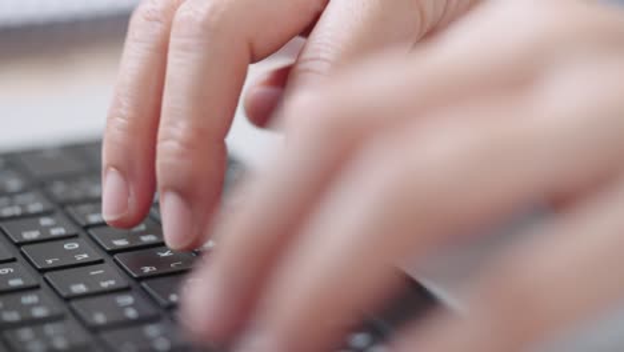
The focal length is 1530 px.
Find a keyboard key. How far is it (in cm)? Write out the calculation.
Pixel: (114, 310)
Edge pixels: (75, 311), (155, 308)
Apparent size = sqrt((155 - 75)**2 + (311 - 308)**2) = 80 px
Actual size ~ 1.6 cm
Distance from the camera = focal length * actual size / apparent size = 1530 * 1.6 / 80 = 30.6 cm
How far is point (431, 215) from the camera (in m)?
0.240
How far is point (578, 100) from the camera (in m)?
0.254
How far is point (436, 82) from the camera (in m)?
0.258
